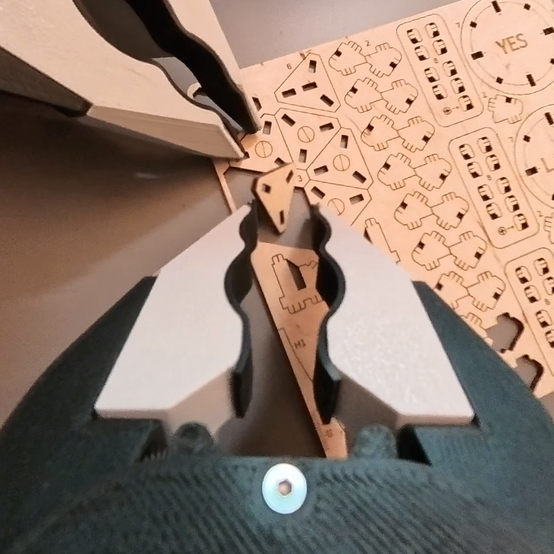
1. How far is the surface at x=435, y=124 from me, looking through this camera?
Approx. 6.3 inches
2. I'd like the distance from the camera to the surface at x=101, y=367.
Approx. 2.9 inches
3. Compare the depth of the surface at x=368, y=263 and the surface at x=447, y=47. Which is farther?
The surface at x=447, y=47
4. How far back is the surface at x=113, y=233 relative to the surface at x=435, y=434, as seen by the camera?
Approx. 3.4 inches
